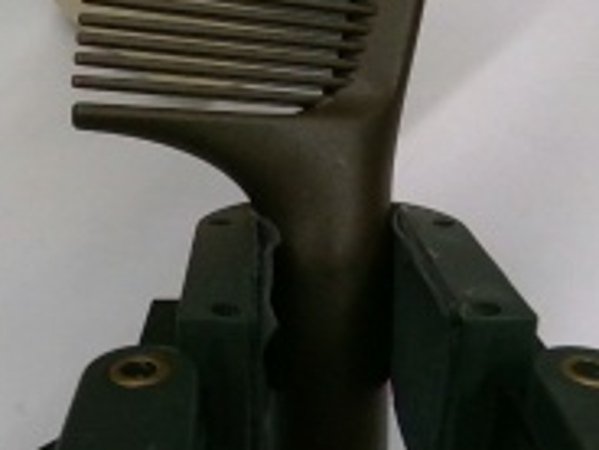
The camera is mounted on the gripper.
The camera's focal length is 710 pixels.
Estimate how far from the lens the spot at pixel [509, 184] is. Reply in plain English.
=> The camera is 0.206 m from the spot at pixel [509, 184].
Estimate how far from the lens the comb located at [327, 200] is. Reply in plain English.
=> The camera is 0.100 m from the comb located at [327, 200].
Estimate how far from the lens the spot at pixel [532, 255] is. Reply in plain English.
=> The camera is 0.193 m from the spot at pixel [532, 255].
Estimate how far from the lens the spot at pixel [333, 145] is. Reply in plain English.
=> The camera is 0.100 m from the spot at pixel [333, 145].
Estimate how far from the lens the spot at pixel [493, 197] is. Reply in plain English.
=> The camera is 0.204 m from the spot at pixel [493, 197].
